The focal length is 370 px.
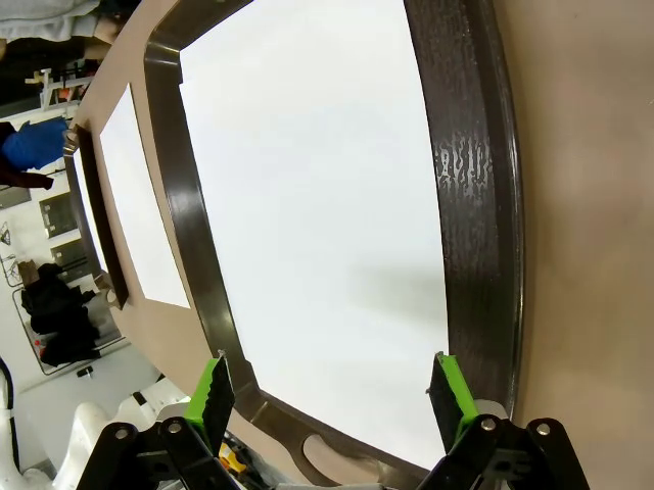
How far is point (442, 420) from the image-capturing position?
114 mm

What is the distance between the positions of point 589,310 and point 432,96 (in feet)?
0.37

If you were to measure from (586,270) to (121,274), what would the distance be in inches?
29.13

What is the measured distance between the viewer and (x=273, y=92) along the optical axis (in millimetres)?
209

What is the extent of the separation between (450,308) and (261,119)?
162 millimetres

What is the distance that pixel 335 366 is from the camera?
0.833 ft

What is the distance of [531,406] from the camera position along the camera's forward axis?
15.9cm

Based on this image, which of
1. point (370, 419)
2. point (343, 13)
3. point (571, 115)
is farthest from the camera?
point (370, 419)

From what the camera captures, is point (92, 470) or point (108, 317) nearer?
point (92, 470)

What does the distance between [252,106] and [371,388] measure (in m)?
0.20

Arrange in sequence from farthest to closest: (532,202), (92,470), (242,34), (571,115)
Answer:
1. (242,34)
2. (532,202)
3. (571,115)
4. (92,470)

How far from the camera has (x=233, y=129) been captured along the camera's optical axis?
0.25 metres

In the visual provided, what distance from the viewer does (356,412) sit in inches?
10.07

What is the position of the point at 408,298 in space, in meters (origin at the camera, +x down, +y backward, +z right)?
(0.022, -0.189, 0.041)

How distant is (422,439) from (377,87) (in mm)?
211

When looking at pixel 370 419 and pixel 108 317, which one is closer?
pixel 370 419

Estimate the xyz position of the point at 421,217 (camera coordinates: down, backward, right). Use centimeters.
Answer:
(-1.8, -16.9, 4.3)

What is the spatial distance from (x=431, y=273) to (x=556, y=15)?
0.427 feet

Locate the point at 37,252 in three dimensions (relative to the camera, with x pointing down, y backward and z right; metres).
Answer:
(-0.035, -3.131, -3.206)

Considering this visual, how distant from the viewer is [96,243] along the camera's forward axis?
0.76 m

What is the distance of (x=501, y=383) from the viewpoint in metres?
0.16

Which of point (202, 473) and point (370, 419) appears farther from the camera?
point (370, 419)

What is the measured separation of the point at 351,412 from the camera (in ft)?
0.85
